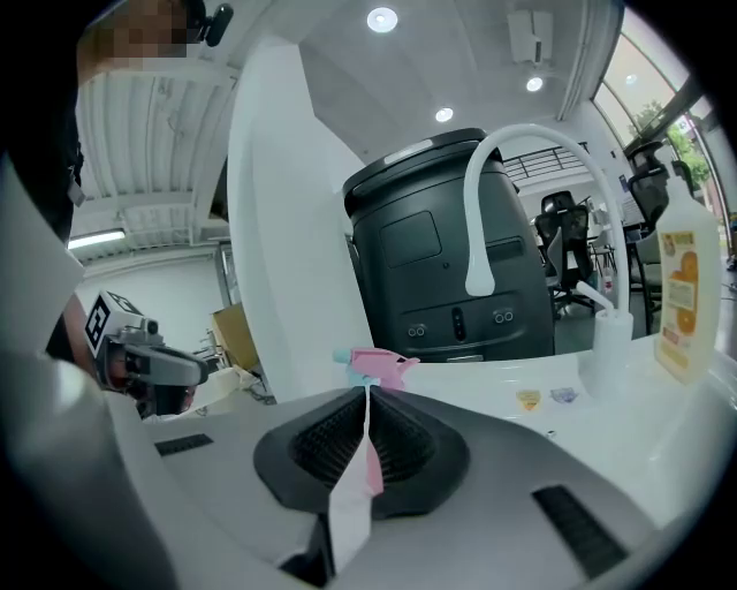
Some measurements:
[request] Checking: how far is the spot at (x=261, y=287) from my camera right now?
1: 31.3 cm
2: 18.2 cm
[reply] 1: 31.3 cm
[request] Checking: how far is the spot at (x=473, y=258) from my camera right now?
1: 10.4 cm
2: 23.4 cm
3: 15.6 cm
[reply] 3: 15.6 cm
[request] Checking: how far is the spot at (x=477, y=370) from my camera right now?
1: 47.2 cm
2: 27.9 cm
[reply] 2: 27.9 cm
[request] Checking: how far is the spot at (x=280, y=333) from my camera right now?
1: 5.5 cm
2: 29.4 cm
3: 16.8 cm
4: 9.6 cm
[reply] 2: 29.4 cm
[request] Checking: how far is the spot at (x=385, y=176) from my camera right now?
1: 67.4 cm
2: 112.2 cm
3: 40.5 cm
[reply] 3: 40.5 cm
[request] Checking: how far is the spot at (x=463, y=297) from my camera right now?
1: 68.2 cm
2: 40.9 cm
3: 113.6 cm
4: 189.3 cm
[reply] 2: 40.9 cm
